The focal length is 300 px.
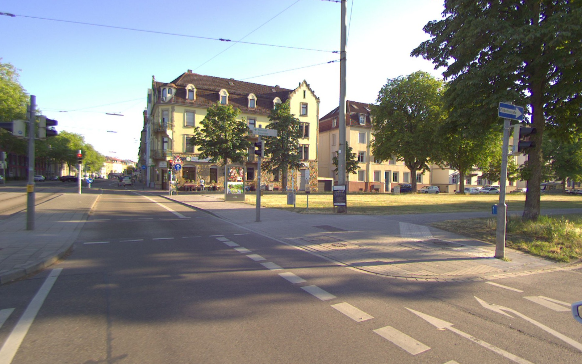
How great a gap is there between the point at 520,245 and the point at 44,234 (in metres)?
12.6

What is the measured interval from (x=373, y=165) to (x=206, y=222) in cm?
4867

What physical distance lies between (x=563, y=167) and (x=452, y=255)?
72.6m

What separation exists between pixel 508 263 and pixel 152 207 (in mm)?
15449

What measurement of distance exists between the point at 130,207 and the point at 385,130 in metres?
33.6

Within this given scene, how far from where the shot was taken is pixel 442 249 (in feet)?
24.4

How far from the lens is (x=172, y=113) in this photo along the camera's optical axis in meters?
41.4

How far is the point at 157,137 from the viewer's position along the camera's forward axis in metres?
42.0

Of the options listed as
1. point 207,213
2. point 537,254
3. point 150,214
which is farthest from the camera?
point 207,213

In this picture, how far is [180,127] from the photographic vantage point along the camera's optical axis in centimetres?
4183

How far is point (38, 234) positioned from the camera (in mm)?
7746

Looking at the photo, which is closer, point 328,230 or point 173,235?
point 173,235

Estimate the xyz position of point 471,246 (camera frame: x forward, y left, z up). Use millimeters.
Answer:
(7853, -4686, -1600)

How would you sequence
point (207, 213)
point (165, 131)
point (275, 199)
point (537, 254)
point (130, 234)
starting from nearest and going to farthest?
point (537, 254) → point (130, 234) → point (207, 213) → point (275, 199) → point (165, 131)

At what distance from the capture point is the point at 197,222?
1100 cm

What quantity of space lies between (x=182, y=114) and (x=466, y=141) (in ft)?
125

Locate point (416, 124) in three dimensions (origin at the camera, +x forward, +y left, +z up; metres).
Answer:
(38.12, -15.80, 6.92)

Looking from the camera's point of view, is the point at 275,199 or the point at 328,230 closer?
the point at 328,230

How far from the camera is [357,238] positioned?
8.44 metres

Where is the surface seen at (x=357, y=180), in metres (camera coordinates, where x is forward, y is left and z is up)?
(55.04, -11.97, 0.30)

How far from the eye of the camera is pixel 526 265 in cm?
634

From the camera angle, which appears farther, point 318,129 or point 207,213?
point 318,129

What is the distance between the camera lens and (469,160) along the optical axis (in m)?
43.2
